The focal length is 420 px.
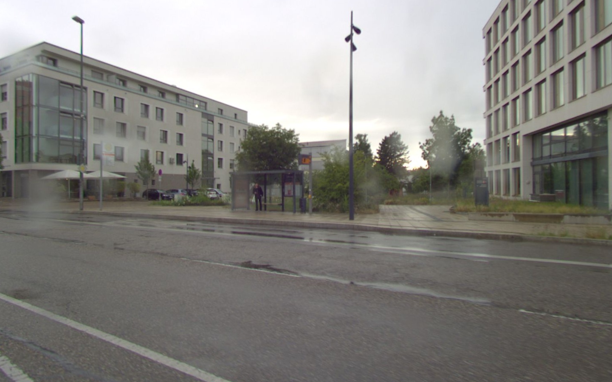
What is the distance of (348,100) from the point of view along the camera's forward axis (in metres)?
17.2

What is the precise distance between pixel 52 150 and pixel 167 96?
21.4 meters

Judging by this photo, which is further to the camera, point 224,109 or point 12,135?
point 224,109

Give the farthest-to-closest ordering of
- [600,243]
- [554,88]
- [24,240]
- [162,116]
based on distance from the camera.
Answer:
[162,116]
[554,88]
[24,240]
[600,243]

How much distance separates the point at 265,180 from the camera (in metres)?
27.3

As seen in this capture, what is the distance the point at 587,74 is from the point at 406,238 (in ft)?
72.4

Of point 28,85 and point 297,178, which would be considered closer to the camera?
point 297,178

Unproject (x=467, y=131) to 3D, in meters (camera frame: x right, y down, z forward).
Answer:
(15.81, -5.67, 42.30)

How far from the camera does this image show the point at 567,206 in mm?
25587

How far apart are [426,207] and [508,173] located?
10.7 m

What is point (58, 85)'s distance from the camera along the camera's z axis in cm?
4333

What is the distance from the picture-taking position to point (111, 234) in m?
13.5

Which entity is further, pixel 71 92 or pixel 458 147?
pixel 71 92

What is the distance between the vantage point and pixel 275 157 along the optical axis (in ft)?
97.2

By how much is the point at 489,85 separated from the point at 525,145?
1372 cm

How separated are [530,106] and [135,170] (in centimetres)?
4125

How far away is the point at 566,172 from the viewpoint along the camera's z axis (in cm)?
3205

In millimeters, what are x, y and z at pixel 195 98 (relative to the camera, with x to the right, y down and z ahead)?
(-18424, -14891, 68910)

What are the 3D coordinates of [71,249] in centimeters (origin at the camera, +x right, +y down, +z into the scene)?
(-579, 140, 1020)

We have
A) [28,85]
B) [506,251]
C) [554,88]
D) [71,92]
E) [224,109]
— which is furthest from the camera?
[224,109]

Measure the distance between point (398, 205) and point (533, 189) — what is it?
1241 cm

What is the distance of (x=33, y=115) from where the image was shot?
134 ft

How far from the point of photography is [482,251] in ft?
29.0
